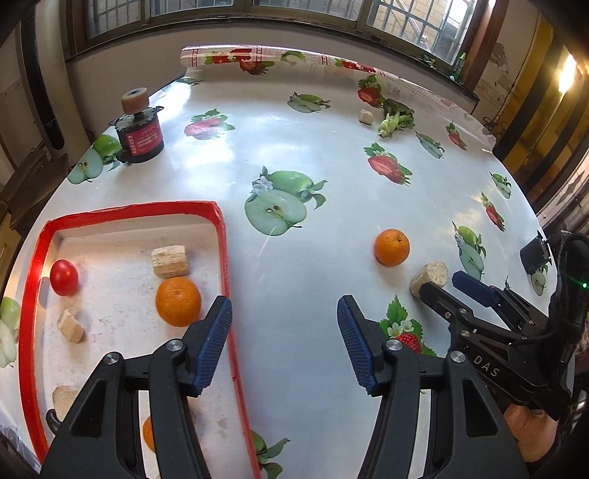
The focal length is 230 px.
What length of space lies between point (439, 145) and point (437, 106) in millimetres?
140

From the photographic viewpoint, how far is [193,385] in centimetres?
5.9

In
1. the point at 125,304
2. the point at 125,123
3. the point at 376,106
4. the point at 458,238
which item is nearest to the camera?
the point at 125,304

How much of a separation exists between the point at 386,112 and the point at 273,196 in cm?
35.8

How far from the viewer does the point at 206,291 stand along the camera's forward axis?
167 millimetres

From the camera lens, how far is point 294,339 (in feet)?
0.53

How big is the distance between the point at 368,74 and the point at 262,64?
0.24 m

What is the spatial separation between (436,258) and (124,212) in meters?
0.33

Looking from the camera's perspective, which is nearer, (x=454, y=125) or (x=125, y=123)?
(x=125, y=123)

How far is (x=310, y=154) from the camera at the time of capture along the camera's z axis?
28.1 centimetres

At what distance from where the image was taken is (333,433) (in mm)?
125

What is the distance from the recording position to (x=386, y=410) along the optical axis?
0.158 feet

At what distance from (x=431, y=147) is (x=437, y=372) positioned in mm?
459

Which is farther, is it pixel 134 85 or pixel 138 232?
pixel 134 85

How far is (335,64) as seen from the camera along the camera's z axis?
33.8cm

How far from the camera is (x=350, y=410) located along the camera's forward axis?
0.449 ft

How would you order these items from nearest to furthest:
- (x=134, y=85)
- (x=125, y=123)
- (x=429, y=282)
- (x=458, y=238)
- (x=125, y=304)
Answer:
(x=125, y=304)
(x=429, y=282)
(x=125, y=123)
(x=458, y=238)
(x=134, y=85)

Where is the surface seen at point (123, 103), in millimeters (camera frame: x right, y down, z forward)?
(-188, -153, 167)

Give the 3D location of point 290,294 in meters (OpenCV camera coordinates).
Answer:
(-0.003, 0.044, 0.181)

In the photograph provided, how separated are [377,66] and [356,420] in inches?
52.82

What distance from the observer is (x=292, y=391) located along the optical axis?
14.0 centimetres

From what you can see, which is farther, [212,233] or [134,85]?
[134,85]

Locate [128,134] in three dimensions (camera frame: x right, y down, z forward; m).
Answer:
(-0.192, -0.123, 0.193)
